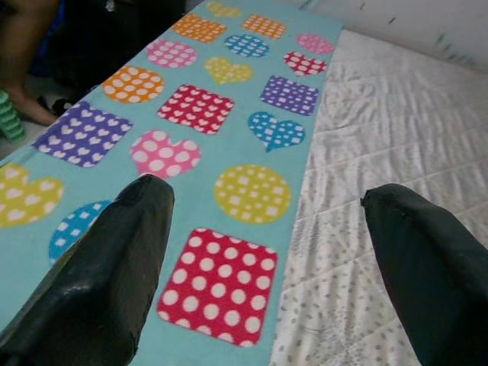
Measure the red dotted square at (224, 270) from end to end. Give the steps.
Real size ≈ 13.8 cm
Opposite edges: (204, 332), (236, 238)
Size in the image = √((236 - 204)² + (332 - 238)²) = 99 px
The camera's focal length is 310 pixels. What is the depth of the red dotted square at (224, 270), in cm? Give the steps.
Distance from the camera = focal length · real size / size in the image = 310 · 13.8 / 99 = 43.2 cm
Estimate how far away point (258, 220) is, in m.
0.50
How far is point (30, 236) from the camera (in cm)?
41.5
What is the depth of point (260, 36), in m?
0.94
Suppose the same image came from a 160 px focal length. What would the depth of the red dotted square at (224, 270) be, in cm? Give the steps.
Distance from the camera = focal length · real size / size in the image = 160 · 13.8 / 99 = 22.3 cm
